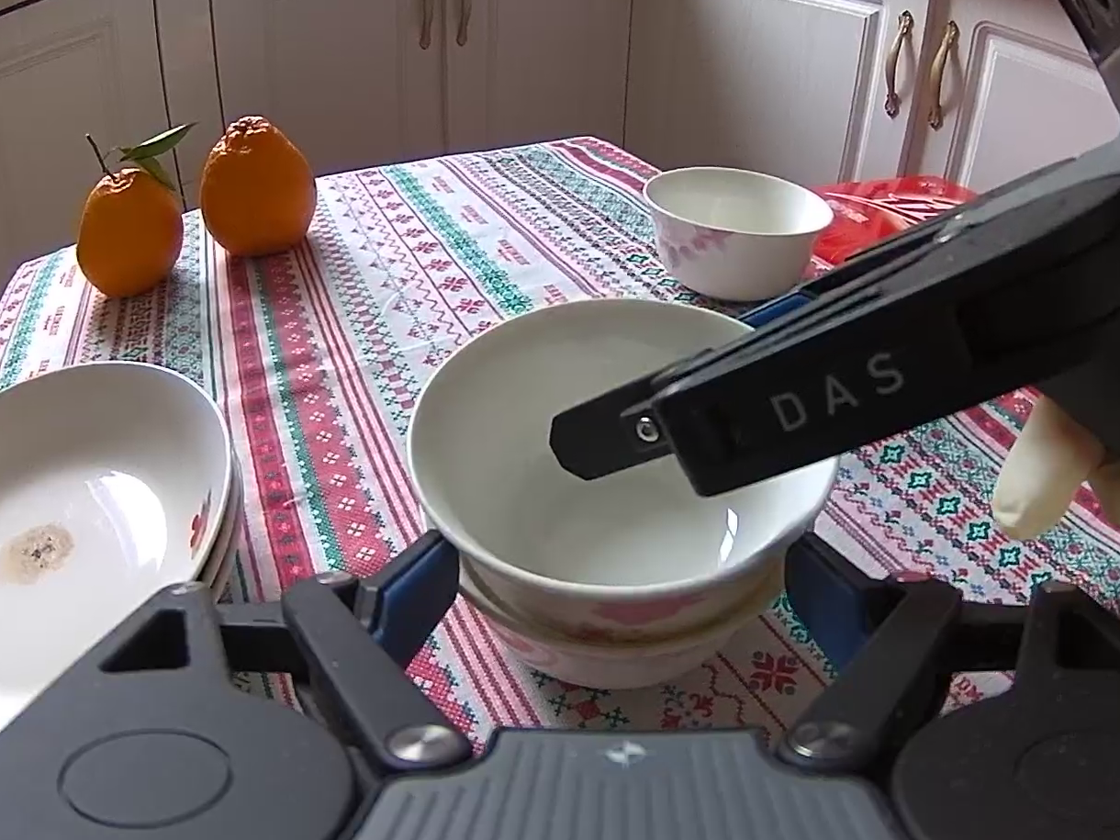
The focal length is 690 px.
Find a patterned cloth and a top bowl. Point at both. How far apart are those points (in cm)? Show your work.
Patterned cloth: at (319, 345), depth ≈ 33.0 cm
Top bowl: at (742, 237), depth ≈ 34.3 cm
Difference across the image ≈ 22.5 cm
Depth difference = 34.3 − 33.0 = 1.3 cm
Straight-line distance = √(difference across the image² + depth difference²) = √(22.5² + 1.3²) = 22.5 cm
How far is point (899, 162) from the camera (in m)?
0.82
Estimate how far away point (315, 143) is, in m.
0.97
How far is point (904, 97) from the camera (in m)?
0.77
